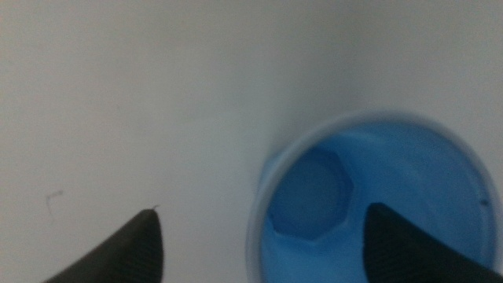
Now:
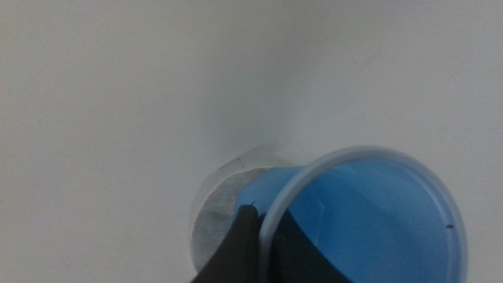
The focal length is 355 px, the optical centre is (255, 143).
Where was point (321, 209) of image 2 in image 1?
moved
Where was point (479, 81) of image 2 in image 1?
out of view
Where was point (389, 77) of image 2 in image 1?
out of view
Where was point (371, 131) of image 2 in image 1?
out of view
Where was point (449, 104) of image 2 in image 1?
out of view
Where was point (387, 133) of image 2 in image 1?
out of view
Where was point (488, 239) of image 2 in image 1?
out of view
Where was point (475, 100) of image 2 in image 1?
out of view
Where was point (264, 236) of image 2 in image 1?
on the gripper
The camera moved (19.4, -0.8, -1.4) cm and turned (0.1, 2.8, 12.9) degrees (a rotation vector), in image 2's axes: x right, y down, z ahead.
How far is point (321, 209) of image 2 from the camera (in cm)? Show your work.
Same point in image 1: it moved, so can't triangulate
Depth ≈ 18.3 cm
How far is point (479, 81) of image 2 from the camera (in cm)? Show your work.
Same point in image 1: out of view, so can't triangulate
Depth ≈ 23.7 cm
